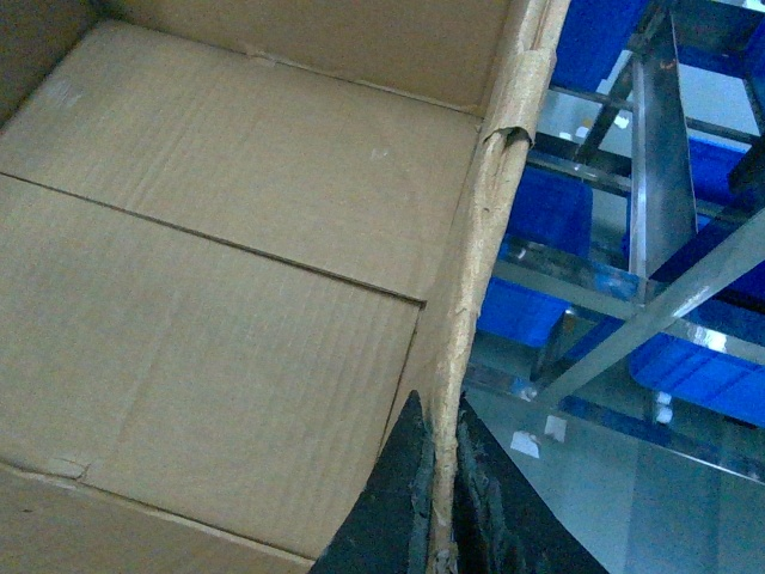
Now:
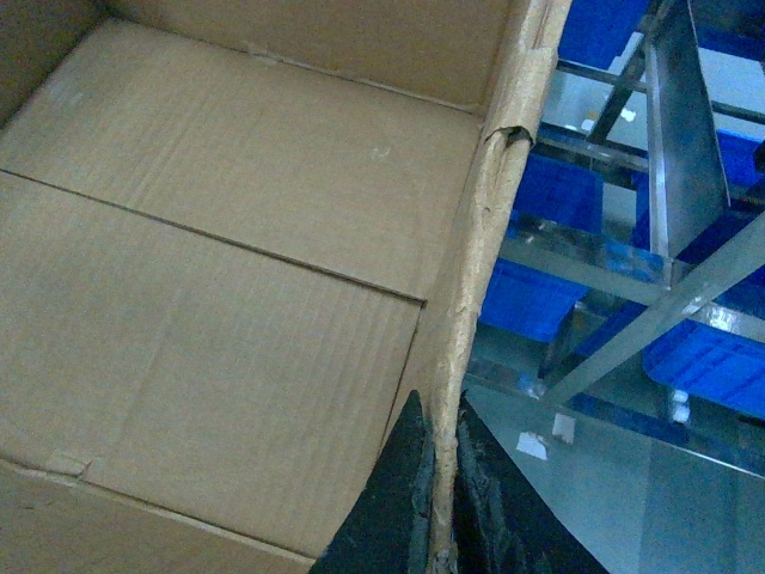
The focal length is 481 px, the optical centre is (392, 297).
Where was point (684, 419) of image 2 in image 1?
[667, 420]
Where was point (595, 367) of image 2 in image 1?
[583, 372]
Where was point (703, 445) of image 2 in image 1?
[685, 445]
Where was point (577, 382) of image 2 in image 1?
[567, 385]
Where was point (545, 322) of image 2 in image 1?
[536, 328]
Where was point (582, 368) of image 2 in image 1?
[571, 373]
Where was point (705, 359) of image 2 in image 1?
[688, 364]
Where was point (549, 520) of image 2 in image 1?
on the gripper
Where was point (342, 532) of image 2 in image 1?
on the gripper
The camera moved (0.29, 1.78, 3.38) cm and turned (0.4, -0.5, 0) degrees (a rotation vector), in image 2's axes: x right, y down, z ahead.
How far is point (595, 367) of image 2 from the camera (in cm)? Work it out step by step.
Match in image 1: (583, 372)
Lens distortion: small
With the camera's turn undone = (583, 372) rotated by (-0.4, 0.5, 0) degrees = (588, 376)
Parallax in y = 376 - 367 = 9 px, too small to triangulate
Estimated depth ≈ 68.1 cm
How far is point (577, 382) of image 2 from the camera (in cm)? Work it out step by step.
Match in image 1: (567, 385)
Lens distortion: small
With the camera's turn undone = (567, 385) rotated by (-0.4, 0.5, 0) degrees = (572, 389)
Parallax in y = 389 - 382 = 7 px, too small to triangulate
Estimated depth ≈ 73.6 cm
